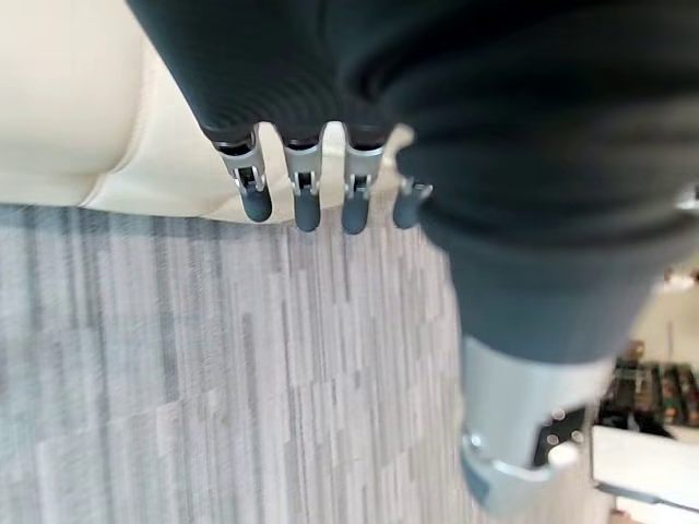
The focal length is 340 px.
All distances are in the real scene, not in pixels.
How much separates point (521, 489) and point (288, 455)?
89.0 cm

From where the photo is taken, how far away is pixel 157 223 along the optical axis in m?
0.63

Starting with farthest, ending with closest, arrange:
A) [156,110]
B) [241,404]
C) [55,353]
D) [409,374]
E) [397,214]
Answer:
[409,374] > [241,404] > [55,353] > [156,110] > [397,214]

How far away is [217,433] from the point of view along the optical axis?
0.72 m

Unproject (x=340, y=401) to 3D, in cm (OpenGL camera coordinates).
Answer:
(-5.1, -35.7, -102.3)

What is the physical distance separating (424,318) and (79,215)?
47.07 inches

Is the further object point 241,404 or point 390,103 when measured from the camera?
point 241,404

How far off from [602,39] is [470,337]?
0.05m

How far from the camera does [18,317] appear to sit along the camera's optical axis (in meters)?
0.48

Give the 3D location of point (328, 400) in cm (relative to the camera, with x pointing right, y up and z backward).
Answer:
(-8.4, -34.1, -98.5)

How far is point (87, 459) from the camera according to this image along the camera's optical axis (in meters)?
0.54

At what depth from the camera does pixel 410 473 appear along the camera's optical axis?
1331 mm

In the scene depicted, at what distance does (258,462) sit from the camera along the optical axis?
79.7 cm

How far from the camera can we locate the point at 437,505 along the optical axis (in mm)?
1505

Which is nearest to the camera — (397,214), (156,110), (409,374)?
(397,214)

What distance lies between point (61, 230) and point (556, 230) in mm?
677

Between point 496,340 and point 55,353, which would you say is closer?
point 496,340

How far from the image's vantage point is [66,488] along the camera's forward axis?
1.707ft

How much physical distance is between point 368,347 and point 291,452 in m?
0.40

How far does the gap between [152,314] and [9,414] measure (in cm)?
22.8

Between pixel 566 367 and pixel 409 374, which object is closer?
pixel 566 367

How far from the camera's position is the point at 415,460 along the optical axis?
1.36m

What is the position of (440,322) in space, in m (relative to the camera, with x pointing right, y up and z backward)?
(0.387, -0.187, -1.578)
